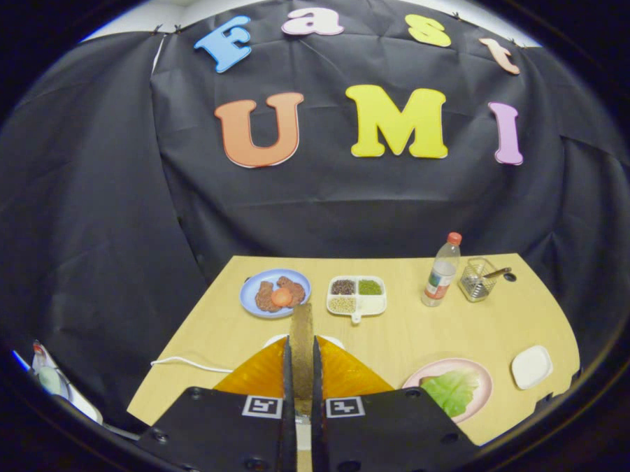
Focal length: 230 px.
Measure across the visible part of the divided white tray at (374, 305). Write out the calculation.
Actual size ~ 15.8 cm
Opposite edges: (326, 298), (386, 298)
Size in the image = 386 - 326 = 60 px
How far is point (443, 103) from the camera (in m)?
0.552
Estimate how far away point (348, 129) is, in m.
0.672
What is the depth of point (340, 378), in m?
0.084
